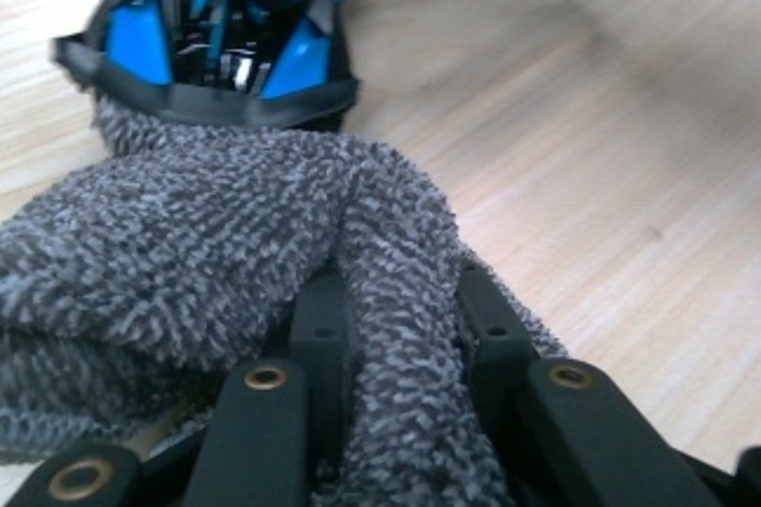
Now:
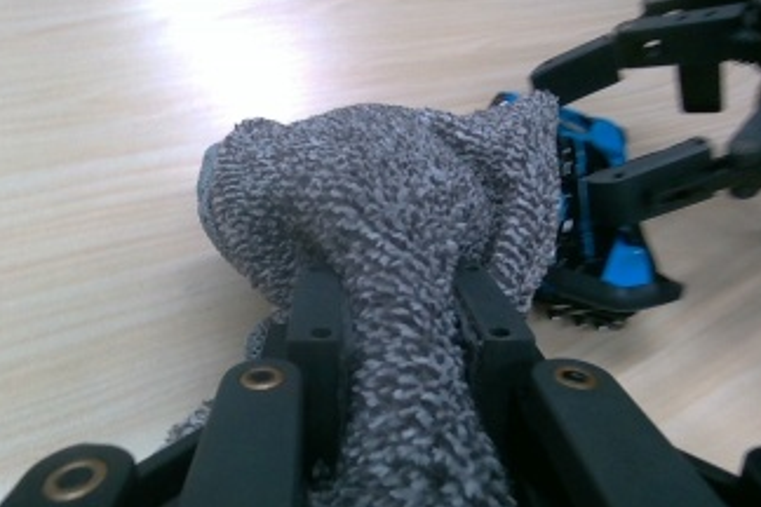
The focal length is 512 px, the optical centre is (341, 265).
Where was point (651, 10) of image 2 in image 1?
out of view
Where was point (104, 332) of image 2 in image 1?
out of view
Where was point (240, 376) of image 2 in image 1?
on the gripper
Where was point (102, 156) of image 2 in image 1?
out of view
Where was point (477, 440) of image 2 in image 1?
on the gripper
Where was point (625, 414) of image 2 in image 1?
on the gripper
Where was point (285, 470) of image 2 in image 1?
on the gripper
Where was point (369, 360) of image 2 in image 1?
moved
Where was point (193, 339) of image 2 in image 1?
out of view
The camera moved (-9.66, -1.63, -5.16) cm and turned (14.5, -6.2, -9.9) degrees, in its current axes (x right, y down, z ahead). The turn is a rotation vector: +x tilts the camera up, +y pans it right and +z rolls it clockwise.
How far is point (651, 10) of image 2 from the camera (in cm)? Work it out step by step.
In image 1: out of view, so can't triangulate
Depth by eye ≈ 24.1 cm
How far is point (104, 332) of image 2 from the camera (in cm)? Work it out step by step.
In image 1: out of view, so can't triangulate
Depth by eye ≈ 16.8 cm
